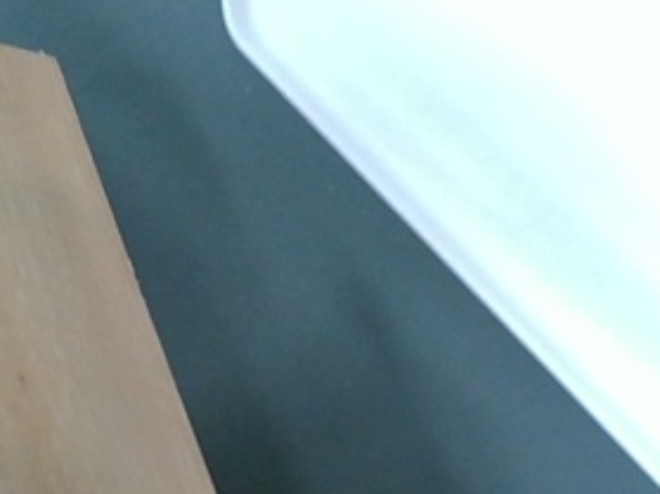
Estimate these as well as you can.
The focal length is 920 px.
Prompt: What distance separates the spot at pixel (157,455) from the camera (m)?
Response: 0.208 m

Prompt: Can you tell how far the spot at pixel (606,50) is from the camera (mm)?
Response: 333 mm

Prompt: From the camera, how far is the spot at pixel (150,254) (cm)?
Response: 44.0 cm

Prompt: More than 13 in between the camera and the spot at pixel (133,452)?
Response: No

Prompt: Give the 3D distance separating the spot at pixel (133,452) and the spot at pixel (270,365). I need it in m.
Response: 0.206 m

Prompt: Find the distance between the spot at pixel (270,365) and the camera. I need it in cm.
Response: 40.9 cm

